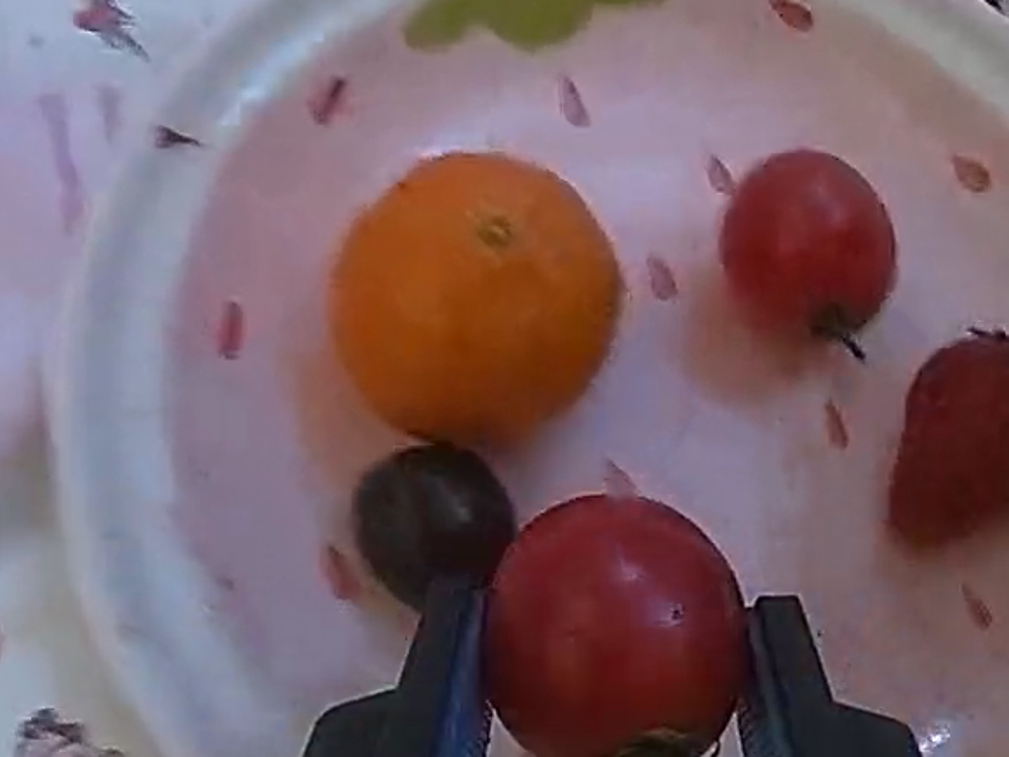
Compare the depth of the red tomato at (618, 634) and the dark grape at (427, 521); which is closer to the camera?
red tomato
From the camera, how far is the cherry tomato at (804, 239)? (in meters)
0.169
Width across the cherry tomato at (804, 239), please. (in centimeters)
3.0
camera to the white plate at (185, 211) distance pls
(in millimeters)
152
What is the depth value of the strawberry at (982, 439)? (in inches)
6.5
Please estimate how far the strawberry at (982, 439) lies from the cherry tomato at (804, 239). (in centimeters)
4.4
